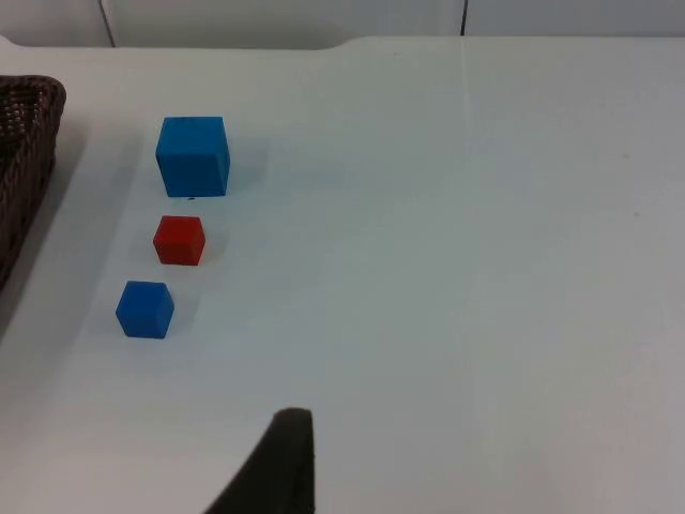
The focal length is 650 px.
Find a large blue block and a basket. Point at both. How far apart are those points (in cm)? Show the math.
Large blue block: pixel (194, 157), depth ≈ 53.4 cm
Basket: pixel (27, 140), depth ≈ 50.8 cm
Gap across the image ≈ 12.2 cm
Depth gap = 53.4 − 50.8 = 2.6 cm
Distance = √(gap across the image² + depth gap²) = √(12.2² + 2.6²) = 12.5 cm
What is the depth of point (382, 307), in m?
0.48
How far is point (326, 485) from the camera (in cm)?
39.7
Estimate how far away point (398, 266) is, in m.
0.51
